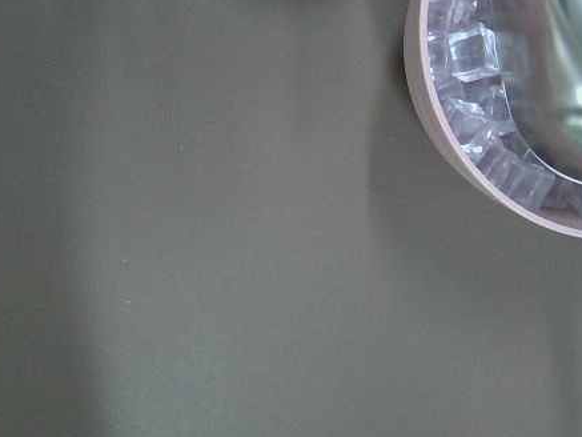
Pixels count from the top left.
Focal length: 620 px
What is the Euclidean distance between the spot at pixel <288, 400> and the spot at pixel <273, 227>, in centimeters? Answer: They're about 10.7 centimeters apart.
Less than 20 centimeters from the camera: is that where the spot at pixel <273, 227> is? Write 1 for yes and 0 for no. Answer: 0
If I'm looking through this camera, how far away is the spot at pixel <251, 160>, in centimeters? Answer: It's about 36.9 centimeters away.
